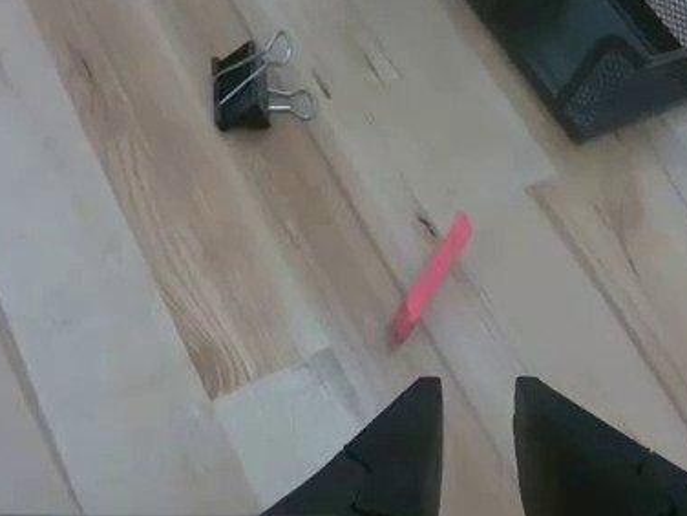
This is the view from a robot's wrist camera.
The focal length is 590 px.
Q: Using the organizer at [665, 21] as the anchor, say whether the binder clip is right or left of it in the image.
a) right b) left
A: b) left
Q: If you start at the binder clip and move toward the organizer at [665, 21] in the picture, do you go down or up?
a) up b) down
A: a) up
